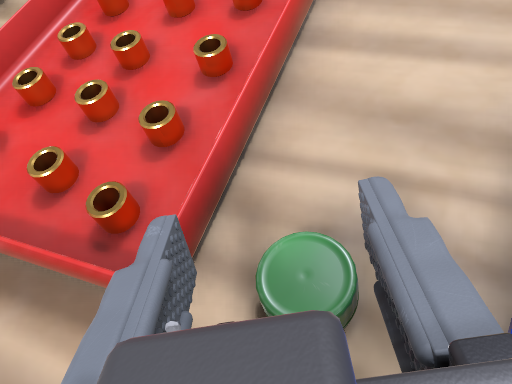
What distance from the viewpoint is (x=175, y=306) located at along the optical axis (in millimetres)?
135

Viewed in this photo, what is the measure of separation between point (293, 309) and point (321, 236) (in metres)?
0.037

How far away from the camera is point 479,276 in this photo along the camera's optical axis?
19.9cm

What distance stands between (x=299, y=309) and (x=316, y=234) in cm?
3.7

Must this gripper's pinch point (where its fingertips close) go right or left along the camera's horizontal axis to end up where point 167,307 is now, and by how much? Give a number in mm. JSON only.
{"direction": "left", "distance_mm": 33}

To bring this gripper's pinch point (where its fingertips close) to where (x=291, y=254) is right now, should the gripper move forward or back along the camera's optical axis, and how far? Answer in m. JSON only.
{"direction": "forward", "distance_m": 0.043}

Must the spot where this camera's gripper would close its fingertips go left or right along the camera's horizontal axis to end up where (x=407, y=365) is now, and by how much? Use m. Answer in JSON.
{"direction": "right", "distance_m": 0.032}

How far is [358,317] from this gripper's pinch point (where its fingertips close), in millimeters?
75

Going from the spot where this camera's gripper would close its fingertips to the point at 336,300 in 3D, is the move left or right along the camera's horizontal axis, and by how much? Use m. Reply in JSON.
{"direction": "right", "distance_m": 0.029}

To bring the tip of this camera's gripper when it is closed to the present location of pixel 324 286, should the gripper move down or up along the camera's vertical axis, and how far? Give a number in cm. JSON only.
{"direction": "down", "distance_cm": 2.8}

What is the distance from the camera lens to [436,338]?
84 mm

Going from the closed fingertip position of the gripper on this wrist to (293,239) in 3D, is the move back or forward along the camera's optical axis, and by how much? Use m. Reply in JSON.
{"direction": "forward", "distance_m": 0.047}

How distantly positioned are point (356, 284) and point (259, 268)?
0.146 feet

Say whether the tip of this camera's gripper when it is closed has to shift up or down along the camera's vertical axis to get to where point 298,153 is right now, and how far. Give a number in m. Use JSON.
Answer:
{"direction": "up", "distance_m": 0.037}

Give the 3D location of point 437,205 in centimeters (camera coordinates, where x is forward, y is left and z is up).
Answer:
(22.4, -9.5, -0.7)

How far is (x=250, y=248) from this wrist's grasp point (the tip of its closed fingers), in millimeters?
76

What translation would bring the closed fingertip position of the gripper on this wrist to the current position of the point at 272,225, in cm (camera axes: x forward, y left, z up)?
(7.9, -0.3, -0.5)

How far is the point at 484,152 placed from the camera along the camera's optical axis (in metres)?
0.236

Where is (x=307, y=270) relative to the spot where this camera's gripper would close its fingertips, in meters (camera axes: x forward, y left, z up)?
(0.037, -0.017, -0.022)

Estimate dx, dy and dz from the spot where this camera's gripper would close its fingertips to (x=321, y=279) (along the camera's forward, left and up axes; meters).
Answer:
(0.033, -0.023, -0.026)
